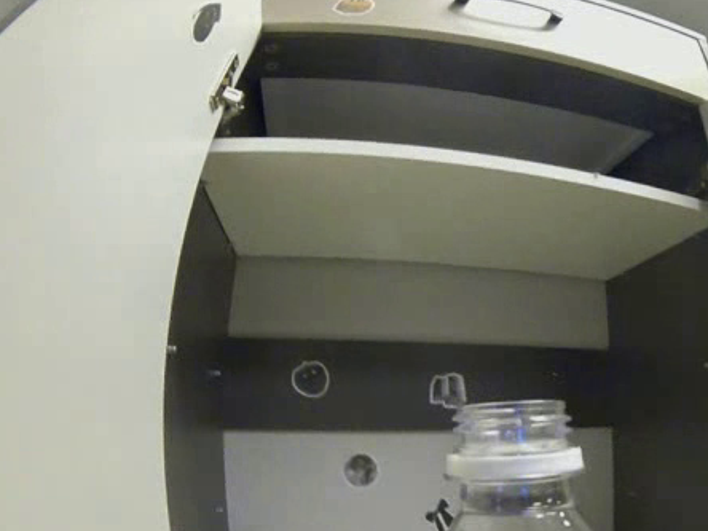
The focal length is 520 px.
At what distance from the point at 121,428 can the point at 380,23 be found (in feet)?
1.458

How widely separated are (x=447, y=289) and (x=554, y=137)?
264 millimetres

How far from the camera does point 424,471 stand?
552mm

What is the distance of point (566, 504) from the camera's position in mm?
90

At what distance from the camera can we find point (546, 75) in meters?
0.490

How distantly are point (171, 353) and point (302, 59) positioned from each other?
0.349m

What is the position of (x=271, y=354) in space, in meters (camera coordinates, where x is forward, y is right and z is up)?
(0.601, -0.100, -0.114)

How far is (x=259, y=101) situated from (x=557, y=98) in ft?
1.105

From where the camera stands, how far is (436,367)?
600 millimetres

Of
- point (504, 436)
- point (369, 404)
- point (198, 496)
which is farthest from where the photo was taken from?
point (369, 404)

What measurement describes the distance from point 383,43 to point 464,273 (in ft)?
1.134

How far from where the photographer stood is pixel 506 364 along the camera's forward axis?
605 millimetres

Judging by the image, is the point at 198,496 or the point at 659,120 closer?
the point at 198,496

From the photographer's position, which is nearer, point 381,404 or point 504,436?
point 504,436

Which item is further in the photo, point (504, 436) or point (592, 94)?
point (592, 94)

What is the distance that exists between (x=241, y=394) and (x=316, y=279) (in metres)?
0.180

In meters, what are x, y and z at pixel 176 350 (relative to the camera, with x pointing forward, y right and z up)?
(0.406, -0.151, -0.068)

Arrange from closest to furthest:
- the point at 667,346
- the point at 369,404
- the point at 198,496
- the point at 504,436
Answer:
the point at 504,436 → the point at 198,496 → the point at 667,346 → the point at 369,404

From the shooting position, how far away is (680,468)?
412 millimetres

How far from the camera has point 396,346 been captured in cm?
61.0

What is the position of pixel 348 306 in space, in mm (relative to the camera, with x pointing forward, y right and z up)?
(628, -7, -57)

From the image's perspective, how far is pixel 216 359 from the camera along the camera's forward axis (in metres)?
0.550

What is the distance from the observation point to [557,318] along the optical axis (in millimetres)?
633
